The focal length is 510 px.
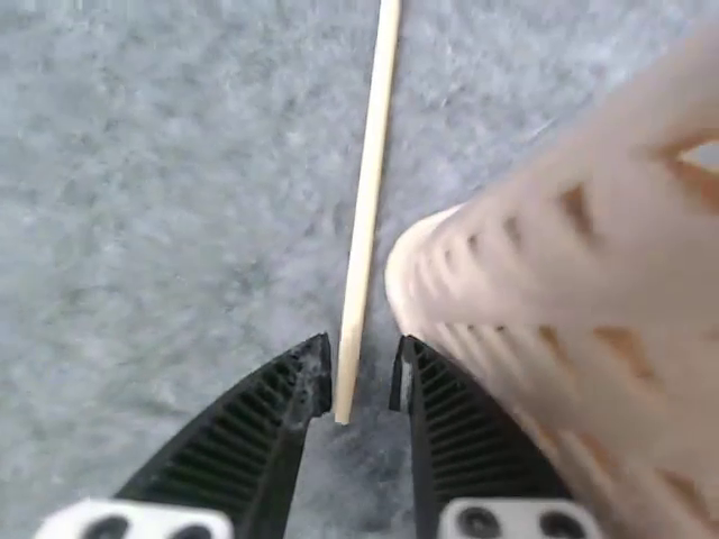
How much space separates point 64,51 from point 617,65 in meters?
0.183

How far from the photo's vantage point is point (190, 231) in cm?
14.6

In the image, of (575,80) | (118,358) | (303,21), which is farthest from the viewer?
(575,80)

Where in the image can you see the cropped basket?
[539, 292]

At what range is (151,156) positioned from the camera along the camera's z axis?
0.146 m

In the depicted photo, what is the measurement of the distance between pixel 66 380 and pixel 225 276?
0.161 ft

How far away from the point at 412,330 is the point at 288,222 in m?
0.050

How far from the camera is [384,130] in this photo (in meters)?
0.163

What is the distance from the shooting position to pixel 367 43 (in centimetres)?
16.6

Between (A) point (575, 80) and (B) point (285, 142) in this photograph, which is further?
(A) point (575, 80)

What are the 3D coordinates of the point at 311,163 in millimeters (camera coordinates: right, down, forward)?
(-18, -33, 157)

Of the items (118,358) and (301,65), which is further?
(301,65)

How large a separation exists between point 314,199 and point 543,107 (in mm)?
89

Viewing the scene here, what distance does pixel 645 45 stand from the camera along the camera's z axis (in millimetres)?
189

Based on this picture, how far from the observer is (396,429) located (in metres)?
0.151

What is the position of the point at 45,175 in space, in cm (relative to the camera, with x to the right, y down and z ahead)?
(-9.0, -2.6, 14.0)

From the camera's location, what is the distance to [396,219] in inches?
6.45

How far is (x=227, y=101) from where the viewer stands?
0.151 metres
